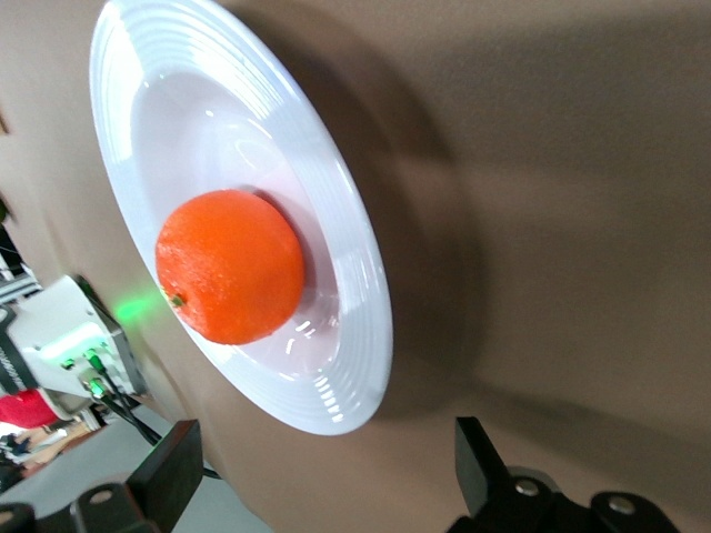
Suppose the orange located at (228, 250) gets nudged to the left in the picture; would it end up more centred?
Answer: No.
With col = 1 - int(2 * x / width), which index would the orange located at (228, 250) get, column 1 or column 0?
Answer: Column 1.
